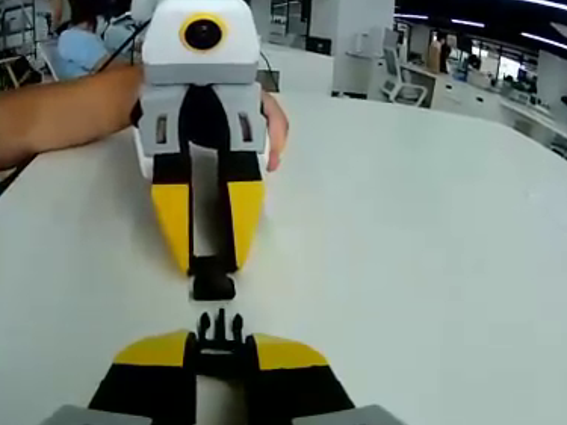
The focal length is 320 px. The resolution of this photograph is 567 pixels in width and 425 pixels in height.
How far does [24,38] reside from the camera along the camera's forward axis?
344.5 centimetres

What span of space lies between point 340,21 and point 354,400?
490.3cm

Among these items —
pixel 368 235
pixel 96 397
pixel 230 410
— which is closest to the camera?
pixel 96 397

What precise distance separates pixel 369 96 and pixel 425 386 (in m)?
4.052

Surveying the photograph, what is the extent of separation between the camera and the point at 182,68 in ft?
0.515

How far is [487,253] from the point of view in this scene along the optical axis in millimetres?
215

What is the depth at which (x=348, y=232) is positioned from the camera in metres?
0.224

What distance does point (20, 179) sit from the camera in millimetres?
216

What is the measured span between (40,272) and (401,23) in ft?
20.741

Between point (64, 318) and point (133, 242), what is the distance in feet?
0.227

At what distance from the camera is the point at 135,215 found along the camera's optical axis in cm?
20.4

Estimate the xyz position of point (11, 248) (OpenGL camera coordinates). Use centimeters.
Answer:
(-16.9, -2.6, -14.6)

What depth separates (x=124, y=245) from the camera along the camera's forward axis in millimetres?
176

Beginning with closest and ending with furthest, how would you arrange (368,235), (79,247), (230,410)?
(230,410), (79,247), (368,235)

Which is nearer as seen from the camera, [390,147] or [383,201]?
[383,201]

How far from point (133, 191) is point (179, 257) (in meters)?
0.103

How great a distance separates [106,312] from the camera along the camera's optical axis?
13.2 centimetres

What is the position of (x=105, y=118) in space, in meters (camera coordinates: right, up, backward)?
(-0.175, 0.094, -0.271)

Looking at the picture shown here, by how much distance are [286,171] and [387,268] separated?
141 millimetres

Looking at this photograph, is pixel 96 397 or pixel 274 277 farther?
pixel 274 277

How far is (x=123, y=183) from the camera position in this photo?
238 millimetres

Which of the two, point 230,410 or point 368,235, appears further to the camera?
point 368,235

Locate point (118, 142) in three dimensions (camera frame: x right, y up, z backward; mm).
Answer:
(-181, 78, -312)
